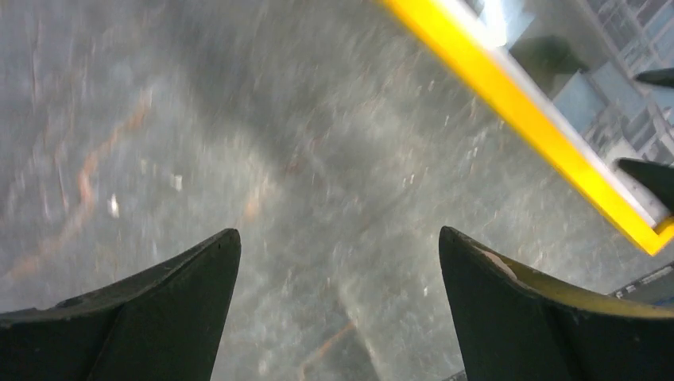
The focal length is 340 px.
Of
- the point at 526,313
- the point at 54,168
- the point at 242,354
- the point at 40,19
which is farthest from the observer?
the point at 242,354

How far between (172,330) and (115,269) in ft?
0.72

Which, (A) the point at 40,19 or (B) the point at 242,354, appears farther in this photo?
(B) the point at 242,354

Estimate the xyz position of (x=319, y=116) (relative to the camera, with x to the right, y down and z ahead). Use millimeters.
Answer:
(-17, -55, 253)

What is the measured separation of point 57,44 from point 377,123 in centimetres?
20.8

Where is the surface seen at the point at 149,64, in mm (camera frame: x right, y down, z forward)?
(-121, -80, 214)

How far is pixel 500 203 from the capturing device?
0.33 metres

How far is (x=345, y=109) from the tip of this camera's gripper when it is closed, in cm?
13.3

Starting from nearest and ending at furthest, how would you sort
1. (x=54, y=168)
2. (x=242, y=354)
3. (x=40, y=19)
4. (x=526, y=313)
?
(x=526, y=313) < (x=40, y=19) < (x=54, y=168) < (x=242, y=354)

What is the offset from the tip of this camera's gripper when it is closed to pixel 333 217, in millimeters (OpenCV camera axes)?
(-6, 3, 143)

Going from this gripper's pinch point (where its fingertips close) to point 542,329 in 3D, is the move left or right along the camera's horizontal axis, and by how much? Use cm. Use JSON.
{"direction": "right", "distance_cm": 4.4}

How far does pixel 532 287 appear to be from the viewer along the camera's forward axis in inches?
3.23

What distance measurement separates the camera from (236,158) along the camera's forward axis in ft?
0.83

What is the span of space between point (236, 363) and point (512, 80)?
35.7cm

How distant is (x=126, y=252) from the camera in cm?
26.1

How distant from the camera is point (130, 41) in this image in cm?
20.6

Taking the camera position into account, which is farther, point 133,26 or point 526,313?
point 133,26

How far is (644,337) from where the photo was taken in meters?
0.05

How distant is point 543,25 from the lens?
262 mm

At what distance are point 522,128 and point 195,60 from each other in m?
0.26

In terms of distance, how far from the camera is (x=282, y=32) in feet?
0.73

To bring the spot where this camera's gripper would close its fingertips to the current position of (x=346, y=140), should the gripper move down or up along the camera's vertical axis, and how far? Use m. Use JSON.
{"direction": "up", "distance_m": 0.058}

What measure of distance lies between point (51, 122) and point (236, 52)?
124 millimetres

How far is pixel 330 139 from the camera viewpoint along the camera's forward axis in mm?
263

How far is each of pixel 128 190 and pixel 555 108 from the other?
34.7 centimetres

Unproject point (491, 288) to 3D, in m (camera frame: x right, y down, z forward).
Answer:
(0.042, 0.027, 0.096)

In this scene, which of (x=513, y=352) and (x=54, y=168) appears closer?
(x=513, y=352)
